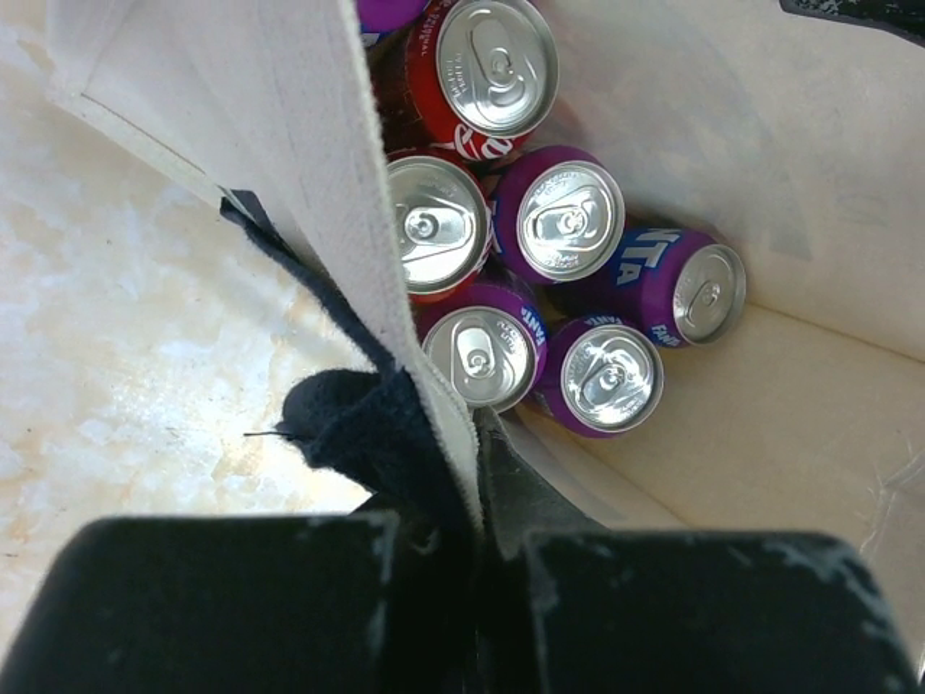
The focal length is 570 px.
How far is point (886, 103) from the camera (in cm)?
19.0
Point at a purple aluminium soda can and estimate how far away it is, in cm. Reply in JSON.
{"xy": [672, 281], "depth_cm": 28.2}
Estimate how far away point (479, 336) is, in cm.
25.3
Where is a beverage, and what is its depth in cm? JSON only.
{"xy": [441, 208], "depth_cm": 22.6}
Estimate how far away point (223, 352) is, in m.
0.33
